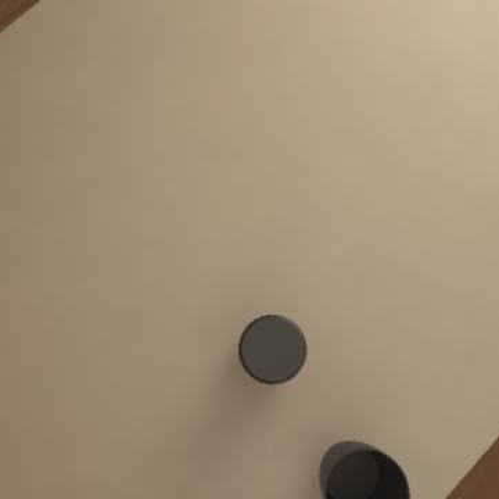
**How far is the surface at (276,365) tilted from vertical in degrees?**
About 90°

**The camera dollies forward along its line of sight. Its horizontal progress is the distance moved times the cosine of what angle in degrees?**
About 78°

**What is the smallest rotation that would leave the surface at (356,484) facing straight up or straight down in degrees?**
About 0°

